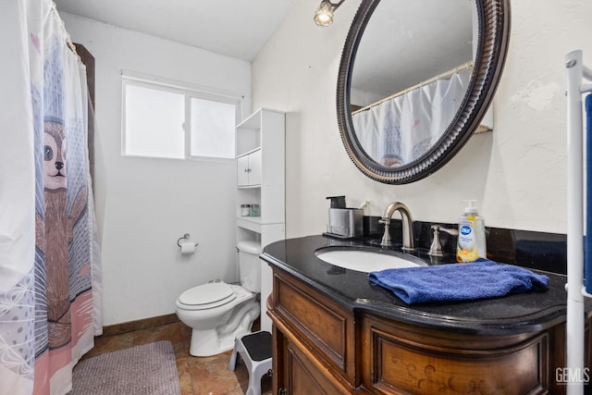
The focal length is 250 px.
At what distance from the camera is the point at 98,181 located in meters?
1.99

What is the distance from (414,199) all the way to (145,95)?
2325mm

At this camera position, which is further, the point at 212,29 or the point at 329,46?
the point at 212,29

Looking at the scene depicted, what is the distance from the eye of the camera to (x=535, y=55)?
70cm

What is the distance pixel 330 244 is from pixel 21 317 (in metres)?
1.16

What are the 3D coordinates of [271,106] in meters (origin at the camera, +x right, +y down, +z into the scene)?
(-0.21, -0.77, 2.17)

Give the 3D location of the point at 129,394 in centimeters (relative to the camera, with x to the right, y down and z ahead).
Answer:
(-92, 109, 141)

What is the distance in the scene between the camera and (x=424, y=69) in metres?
0.95

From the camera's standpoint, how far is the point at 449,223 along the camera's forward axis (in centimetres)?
89

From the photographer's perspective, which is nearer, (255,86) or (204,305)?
(204,305)

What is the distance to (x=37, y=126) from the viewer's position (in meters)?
1.09

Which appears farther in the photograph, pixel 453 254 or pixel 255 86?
pixel 255 86

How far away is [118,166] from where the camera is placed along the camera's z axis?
2064mm

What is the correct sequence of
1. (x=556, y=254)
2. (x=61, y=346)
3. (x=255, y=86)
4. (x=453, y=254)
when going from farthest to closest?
(x=255, y=86)
(x=61, y=346)
(x=453, y=254)
(x=556, y=254)

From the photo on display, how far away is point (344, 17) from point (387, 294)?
56.4 inches

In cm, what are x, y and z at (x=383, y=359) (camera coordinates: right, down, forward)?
(17, 31, 49)

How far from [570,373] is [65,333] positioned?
77.5 inches

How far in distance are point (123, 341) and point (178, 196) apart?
1.18m

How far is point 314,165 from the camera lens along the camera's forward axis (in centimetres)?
162

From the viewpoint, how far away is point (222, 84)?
2463 millimetres

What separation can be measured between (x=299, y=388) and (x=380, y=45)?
1367 millimetres

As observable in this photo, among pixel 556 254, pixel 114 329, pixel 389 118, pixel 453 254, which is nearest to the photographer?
pixel 556 254

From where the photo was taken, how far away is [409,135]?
1.00 metres
